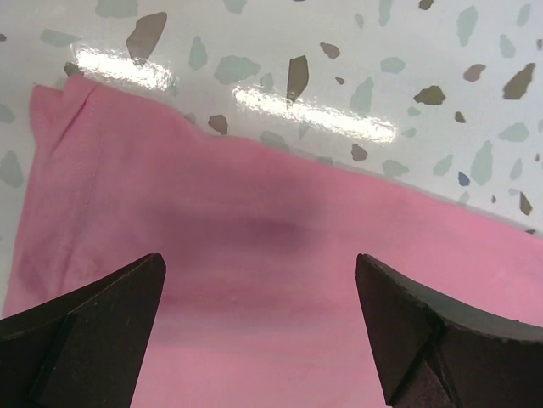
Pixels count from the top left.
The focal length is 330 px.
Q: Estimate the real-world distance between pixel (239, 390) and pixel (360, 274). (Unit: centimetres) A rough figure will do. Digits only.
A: 13
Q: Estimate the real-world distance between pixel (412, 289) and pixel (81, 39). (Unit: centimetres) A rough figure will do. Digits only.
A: 17
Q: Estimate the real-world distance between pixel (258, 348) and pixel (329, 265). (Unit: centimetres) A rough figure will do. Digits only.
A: 7
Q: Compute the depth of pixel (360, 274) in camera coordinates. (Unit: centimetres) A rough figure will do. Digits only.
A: 14
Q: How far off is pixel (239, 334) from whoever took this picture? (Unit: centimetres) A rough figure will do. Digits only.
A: 20
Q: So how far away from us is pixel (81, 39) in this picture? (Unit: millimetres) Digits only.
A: 146
